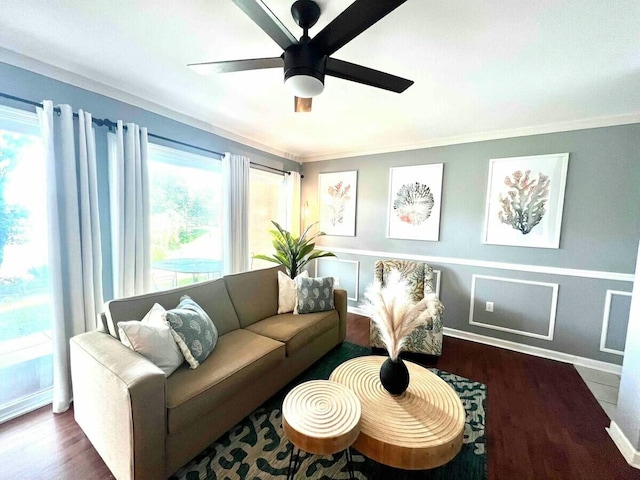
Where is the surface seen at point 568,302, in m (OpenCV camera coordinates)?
(2.62, 0.66, 2.75)

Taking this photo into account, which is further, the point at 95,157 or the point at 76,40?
the point at 95,157

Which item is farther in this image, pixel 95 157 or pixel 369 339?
pixel 369 339

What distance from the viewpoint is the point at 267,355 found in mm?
1867

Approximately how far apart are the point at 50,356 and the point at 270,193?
2897 mm

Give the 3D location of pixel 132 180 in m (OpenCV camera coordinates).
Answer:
(-1.63, -0.52, 2.27)

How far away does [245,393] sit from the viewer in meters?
1.76

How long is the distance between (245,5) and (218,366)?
1.88 metres

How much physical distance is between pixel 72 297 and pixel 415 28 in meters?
2.94

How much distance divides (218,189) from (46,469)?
8.58 feet

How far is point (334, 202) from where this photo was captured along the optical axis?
13.8ft

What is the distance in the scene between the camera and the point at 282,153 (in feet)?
13.4

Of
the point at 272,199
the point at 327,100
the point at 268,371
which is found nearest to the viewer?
the point at 268,371

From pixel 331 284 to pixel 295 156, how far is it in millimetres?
2497

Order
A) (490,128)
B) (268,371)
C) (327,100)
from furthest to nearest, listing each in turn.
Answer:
(490,128) > (327,100) > (268,371)

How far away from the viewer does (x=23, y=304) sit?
1927 mm

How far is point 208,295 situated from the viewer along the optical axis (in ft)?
7.21

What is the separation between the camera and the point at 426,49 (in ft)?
5.33

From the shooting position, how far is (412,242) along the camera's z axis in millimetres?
3607

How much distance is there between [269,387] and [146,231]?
5.77 feet

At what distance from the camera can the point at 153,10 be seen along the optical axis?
1385mm

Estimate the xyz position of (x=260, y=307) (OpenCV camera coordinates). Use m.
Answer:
(-0.58, 0.66, 2.53)

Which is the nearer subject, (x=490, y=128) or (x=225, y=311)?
(x=225, y=311)
